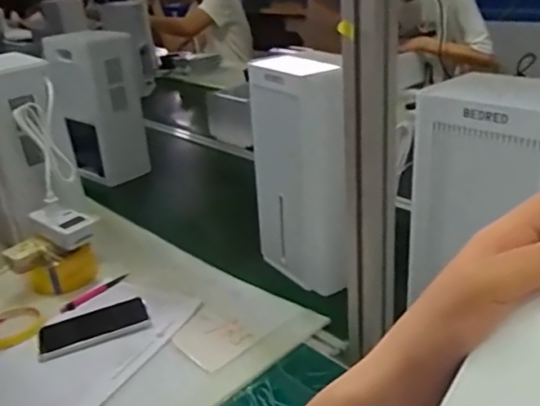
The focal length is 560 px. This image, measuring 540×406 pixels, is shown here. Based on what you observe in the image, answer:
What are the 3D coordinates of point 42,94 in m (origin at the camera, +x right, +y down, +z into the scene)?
(-0.406, -0.193, 0.996)

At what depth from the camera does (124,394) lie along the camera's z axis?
0.714 meters

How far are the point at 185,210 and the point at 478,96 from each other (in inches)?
44.92

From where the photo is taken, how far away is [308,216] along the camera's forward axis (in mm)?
928

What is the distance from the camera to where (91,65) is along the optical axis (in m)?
1.382

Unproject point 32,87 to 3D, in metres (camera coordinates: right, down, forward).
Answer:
(-0.417, -0.201, 0.981)

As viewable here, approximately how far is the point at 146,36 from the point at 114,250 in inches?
62.89

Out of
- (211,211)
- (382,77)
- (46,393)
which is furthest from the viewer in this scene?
(211,211)

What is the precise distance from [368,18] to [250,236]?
1.102 m

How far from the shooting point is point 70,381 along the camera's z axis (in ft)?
2.448

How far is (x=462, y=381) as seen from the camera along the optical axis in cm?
21.9

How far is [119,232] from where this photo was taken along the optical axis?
1094 millimetres

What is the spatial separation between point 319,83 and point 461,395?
63.9 centimetres

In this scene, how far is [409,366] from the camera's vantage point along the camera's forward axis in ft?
0.779

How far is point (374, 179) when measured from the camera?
0.609 meters

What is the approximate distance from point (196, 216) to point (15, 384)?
92.0 cm

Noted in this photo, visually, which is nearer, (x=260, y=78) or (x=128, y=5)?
(x=260, y=78)

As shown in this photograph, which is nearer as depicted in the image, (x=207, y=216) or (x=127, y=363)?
(x=127, y=363)

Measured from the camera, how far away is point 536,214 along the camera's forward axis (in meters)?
0.256

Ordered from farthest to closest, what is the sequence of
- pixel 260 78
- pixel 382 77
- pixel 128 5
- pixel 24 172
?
pixel 128 5, pixel 24 172, pixel 260 78, pixel 382 77

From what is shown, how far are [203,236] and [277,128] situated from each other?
792 mm

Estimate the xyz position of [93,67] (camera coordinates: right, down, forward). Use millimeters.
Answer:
(-438, -336, 1388)

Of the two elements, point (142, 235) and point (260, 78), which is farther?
point (142, 235)
